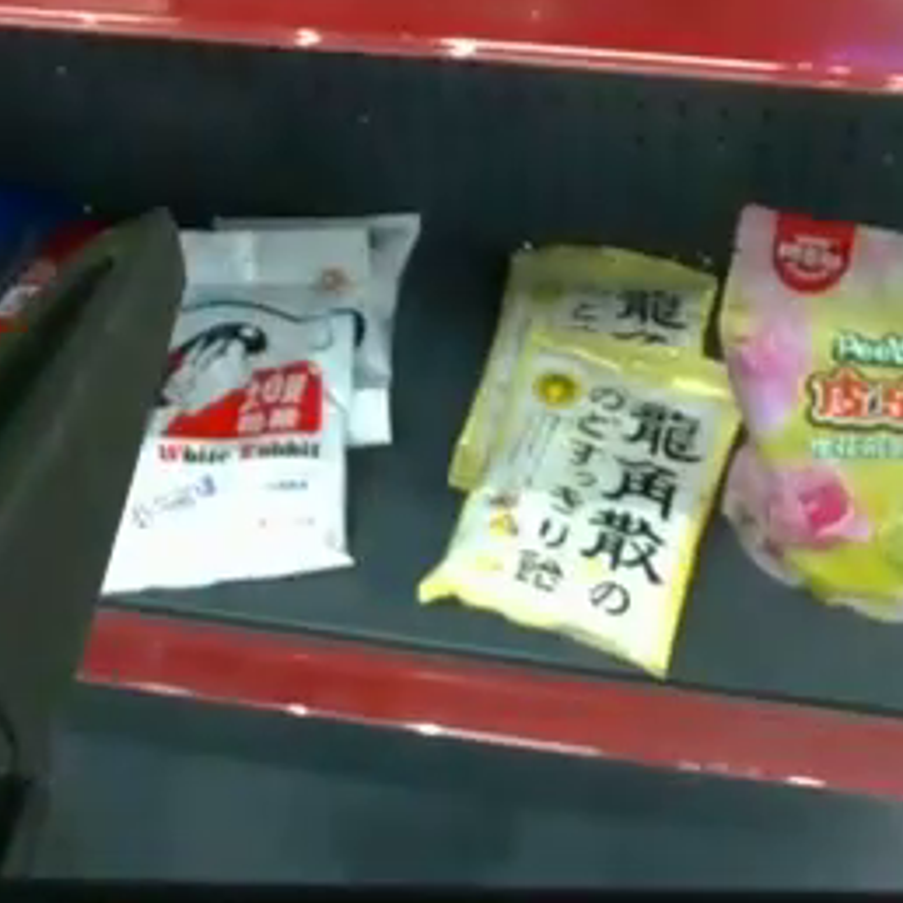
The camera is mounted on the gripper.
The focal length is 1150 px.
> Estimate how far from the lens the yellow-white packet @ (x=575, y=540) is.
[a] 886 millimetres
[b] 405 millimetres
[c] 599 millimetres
[c] 599 millimetres
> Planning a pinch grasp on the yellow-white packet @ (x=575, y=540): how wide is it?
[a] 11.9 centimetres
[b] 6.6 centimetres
[a] 11.9 centimetres
